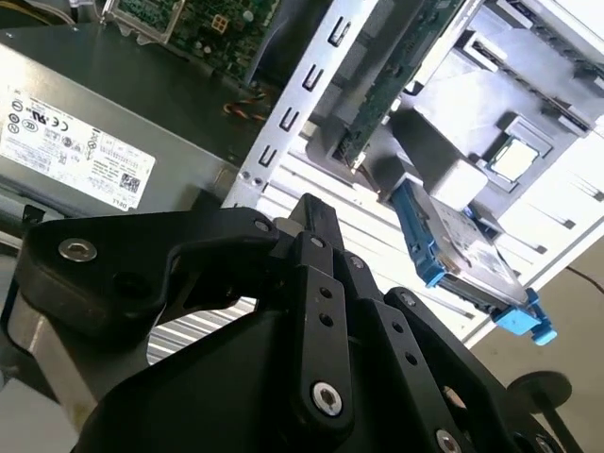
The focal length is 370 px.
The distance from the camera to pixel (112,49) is 248 mm.
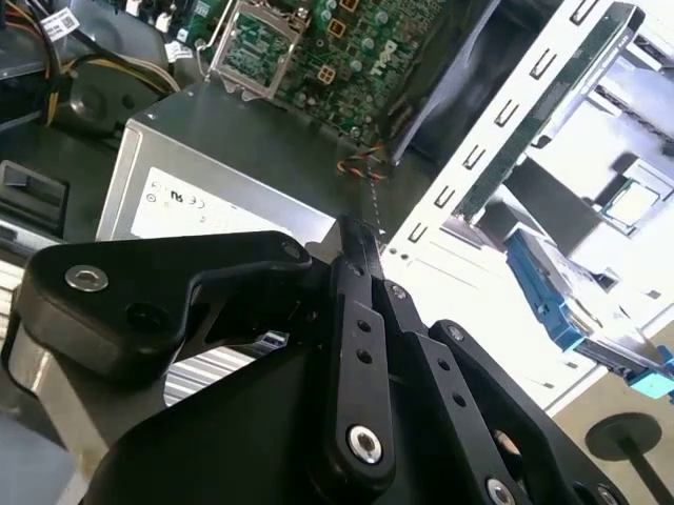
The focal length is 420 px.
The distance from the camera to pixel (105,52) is 306 mm.
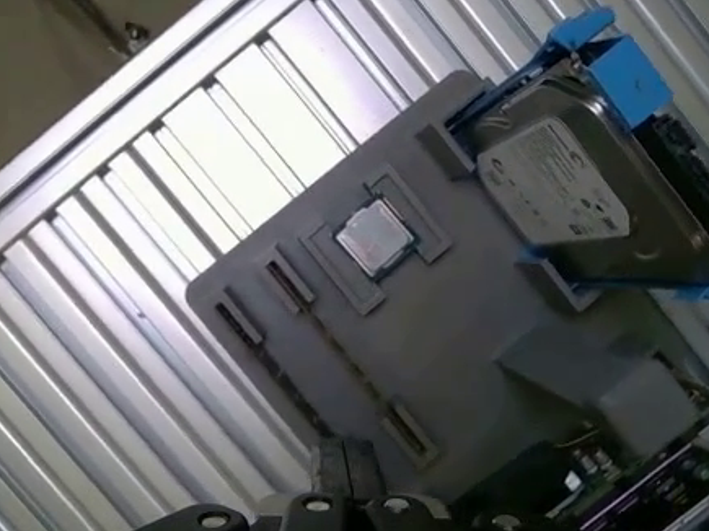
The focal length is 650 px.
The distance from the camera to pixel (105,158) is 359 mm.
